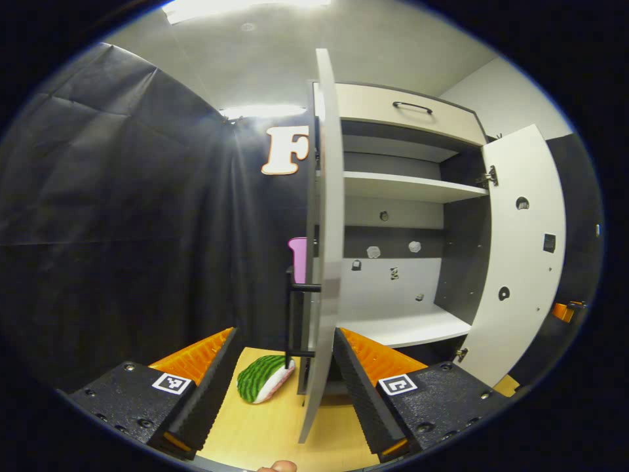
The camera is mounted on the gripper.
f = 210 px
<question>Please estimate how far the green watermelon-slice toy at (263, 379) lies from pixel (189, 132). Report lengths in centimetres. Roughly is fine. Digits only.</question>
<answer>101</answer>
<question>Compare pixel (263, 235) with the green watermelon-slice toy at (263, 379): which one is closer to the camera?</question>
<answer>green watermelon-slice toy at (263, 379)</answer>
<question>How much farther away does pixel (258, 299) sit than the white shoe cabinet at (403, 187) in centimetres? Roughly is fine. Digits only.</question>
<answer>49</answer>
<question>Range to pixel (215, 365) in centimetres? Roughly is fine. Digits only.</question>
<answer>8</answer>
